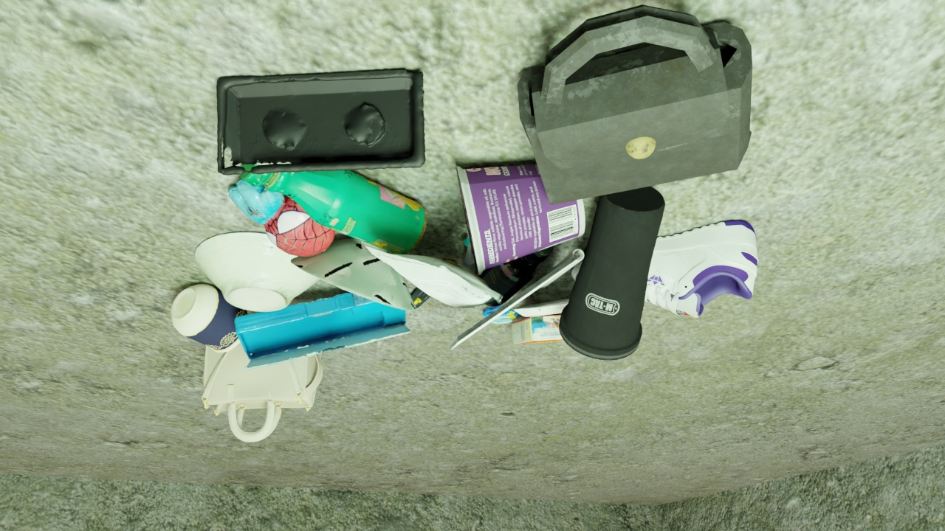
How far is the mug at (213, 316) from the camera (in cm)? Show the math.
Endpoints: (171, 308), (237, 337)
Physical size ≈ 10.7 cm
Apparent size = sqrt((237 - 171)^2 + (337 - 308)^2) = 72 px
Focal length ≈ 680 px
Distance from the camera = focal length * physical size / apparent size = 680 * 10.7 / 72 = 101.1 cm
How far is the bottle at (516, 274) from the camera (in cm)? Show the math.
Endpoints: (498, 293), (552, 246)
Physical size ≈ 9.7 cm
Apparent size = sqrt((552 - 498)^2 + (293 - 246)^2) = 72 px
Distance from the camera = focal length * physical size / apparent size = 680 * 9.7 / 72 = 91.6 cm
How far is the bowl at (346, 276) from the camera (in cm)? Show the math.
Endpoints: (295, 257), (413, 309)
Physical size ≈ 16.5 cm
Apparent size = sqrt((413 - 295)^2 + (309 - 257)^2) = 129 px
Distance from the camera = focal length * physical size / apparent size = 680 * 16.5 / 129 = 87.0 cm
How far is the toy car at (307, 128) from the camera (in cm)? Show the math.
Endpoints: (217, 126), (423, 116)
Physical size ≈ 19.5 cm
Apparent size = sqrt((423 - 217)^2 + (126 - 116)^2) = 206 px
Distance from the camera = focal length * physical size / apparent size = 680 * 19.5 / 206 = 64.4 cm
